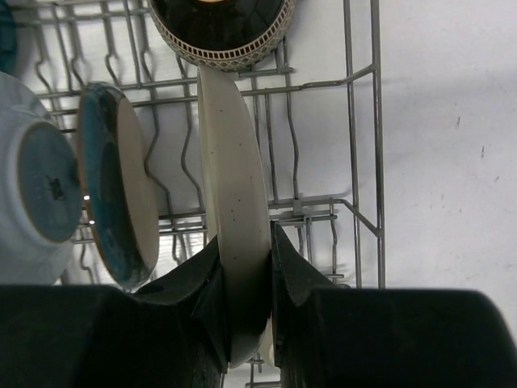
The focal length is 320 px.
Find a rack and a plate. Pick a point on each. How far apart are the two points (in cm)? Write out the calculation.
Rack: at (130, 56), depth ≈ 26.4 cm
Plate: at (234, 189), depth ≈ 11.3 cm
Difference in the image plane ≈ 15.2 cm
Depth difference = 26.4 - 11.3 = 15.1 cm
Distance = √(difference in the image plane² + depth difference²) = √(15.2² + 15.1²) = 21.4 cm
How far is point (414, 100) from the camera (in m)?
0.273
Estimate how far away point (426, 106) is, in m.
0.274
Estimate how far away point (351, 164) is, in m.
0.285
